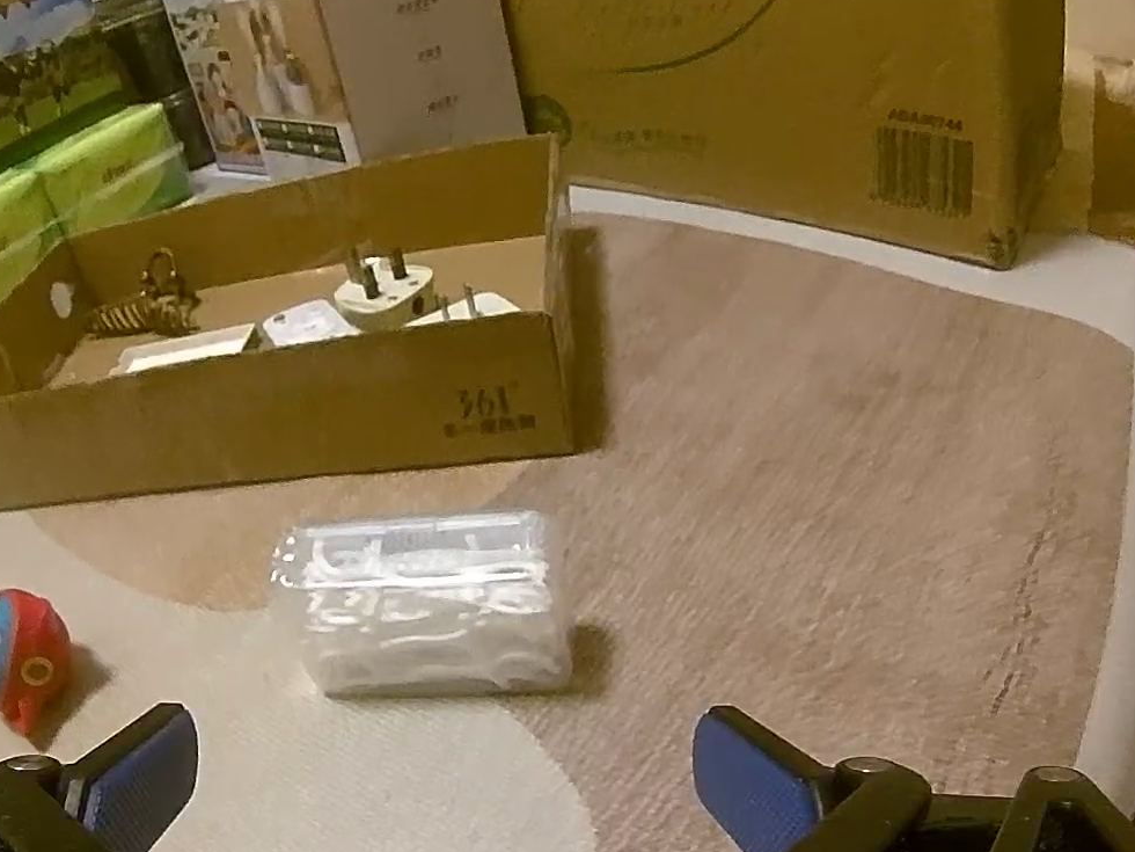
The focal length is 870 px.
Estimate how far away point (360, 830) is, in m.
0.24
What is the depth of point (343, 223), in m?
0.51
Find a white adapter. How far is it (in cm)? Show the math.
Pixel: (387, 290)
Opposite edges: (332, 298), (432, 285)
Size in pixels = sqrt((432 - 332)**2 + (298 - 285)**2) = 101 px
Physical size ~ 5.4 cm
Depth = focal length * physical size / size in pixels = 870 * 5.4 / 101 = 46.5 cm
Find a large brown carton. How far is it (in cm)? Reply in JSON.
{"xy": [27, 415], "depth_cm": 36.1}
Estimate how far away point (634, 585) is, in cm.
28.9
